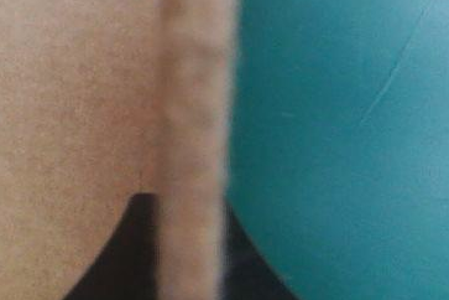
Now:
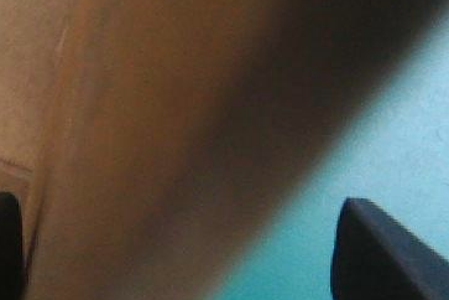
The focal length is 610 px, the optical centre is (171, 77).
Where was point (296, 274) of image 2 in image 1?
hidden
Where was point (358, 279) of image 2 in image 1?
on the gripper
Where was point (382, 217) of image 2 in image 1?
on the gripper
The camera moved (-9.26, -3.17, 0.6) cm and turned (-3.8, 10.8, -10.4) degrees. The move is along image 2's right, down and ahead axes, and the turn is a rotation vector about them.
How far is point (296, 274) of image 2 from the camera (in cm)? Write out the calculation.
Match in image 1: hidden, so can't triangulate
Estimated depth ≈ 19.7 cm
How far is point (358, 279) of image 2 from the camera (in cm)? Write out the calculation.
Match in image 1: it moves with the camera, so can't triangulate
Estimated depth ≈ 10.7 cm
